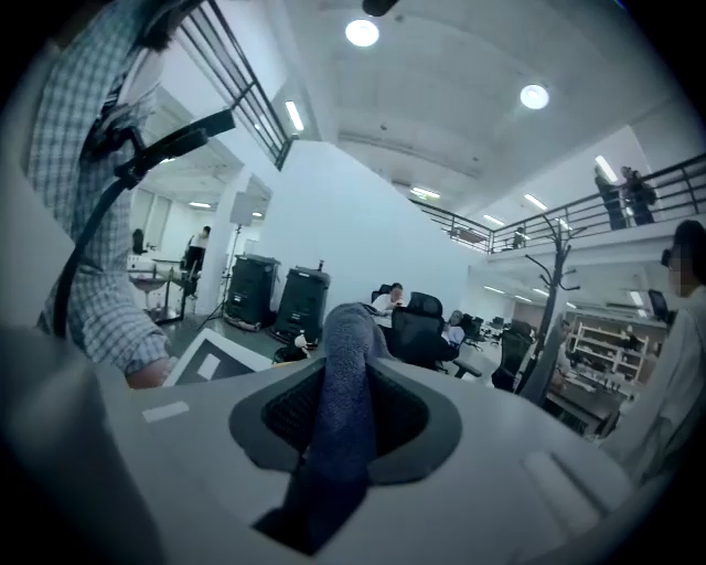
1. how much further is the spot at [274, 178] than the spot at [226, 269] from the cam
about 0.38 meters
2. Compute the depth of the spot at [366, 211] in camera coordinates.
about 2.61 meters
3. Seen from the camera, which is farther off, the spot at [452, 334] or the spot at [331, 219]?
the spot at [331, 219]
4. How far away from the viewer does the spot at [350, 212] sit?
about 2.60 meters
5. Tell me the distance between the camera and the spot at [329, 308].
about 2.58 meters
